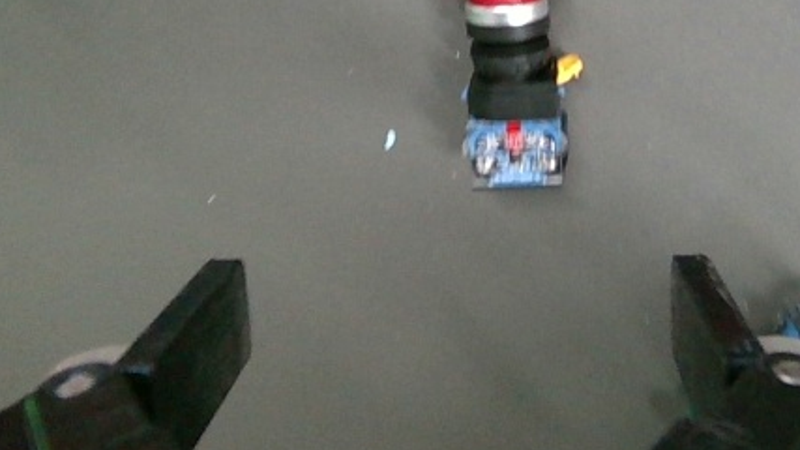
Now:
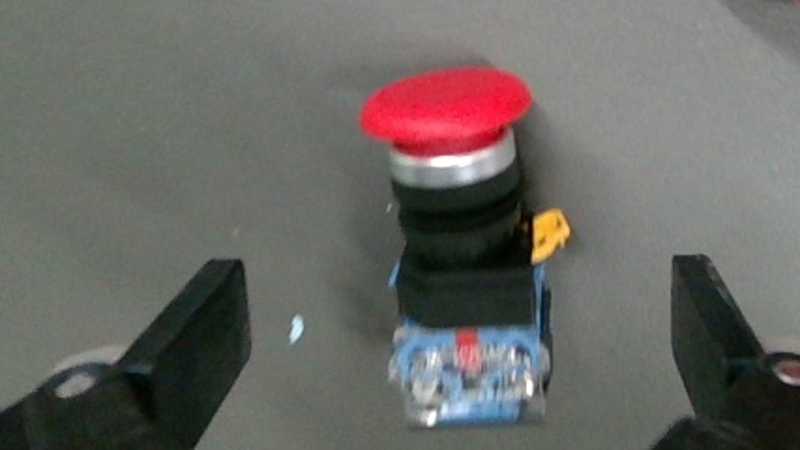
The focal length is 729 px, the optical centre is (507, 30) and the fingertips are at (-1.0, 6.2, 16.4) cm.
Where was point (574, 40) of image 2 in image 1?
out of view
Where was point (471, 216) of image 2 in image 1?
[519, 46]
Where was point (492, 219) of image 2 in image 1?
[533, 50]
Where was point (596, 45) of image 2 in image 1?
out of view
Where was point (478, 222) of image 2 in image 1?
[524, 50]
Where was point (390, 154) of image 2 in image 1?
[466, 6]
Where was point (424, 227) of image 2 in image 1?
[488, 53]
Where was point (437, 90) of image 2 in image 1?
out of view
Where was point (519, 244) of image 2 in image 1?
[549, 70]
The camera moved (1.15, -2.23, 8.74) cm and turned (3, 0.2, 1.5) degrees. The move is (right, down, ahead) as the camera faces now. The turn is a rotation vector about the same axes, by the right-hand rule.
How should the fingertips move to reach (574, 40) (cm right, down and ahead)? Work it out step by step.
In image 1: out of view, so can't triangulate
Depth: about 18.0 cm
Right of the camera = (x - centre x) * depth / focal length = (574 - 507) * 18.0 / 729 = 1.7 cm
Down from the camera = (y - centre y) * depth / focal length = (40 - 30) * 18.0 / 729 = 0.2 cm
From the fingertips = (right, down, depth) - fingertips = (1.7, 0.2, 18.0) - (-1.0, 6.2, 16.4) = (2.7, -6.0, 1.6) cm
If I closed now, would that point be between the fingertips? no
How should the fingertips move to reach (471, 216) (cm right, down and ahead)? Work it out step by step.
In image 1: (519, 46)
Lens distortion: small
Corrected for the turn = (519, 46) rotated by (-3, -0.2, -1.5) degrees = (517, 84)
Parallax in y = 84 - 216 = -132 px
Pixels from centre = 84 - 30 = 54 px
Depth = (focal length * move down - pixels from centre * move ahead) / parallax = (729 * (-2.23) - 54 * 8.74) / (-132) = (-1625.67 - 471.96) / (-132) = -2097.63 / (-132) = 15.9 cm
Right of the camera = (x - centre x) * depth / focal length = (471 - 507) * 15.9 / 729 = -0.8 cm
Down from the camera = (y - centre y) * depth / focal length = (216 - 30) * 15.9 / 729 = 4.1 cm
From the fingertips = (right, down, depth) - fingertips = (-0.8, 4.1, 15.9) - (-1.0, 6.2, 16.4) = (0.2, -2.1, -0.5) cm
If I closed now, would that point be between the fingertips? no
